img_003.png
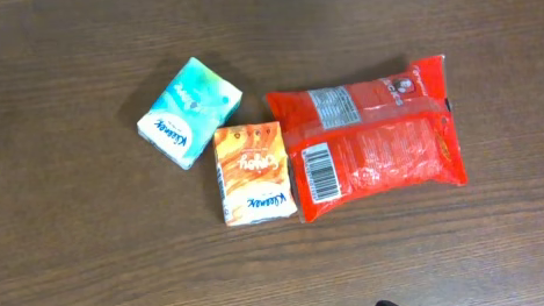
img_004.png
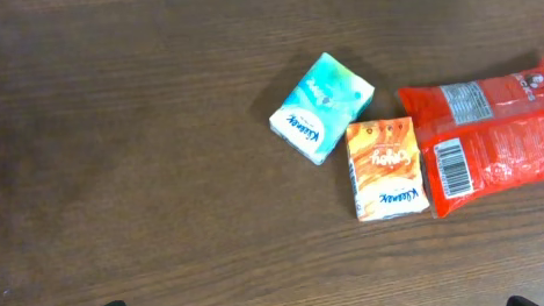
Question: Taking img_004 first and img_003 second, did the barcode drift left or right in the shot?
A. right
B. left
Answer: B

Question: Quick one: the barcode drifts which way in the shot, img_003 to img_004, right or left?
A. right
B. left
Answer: A

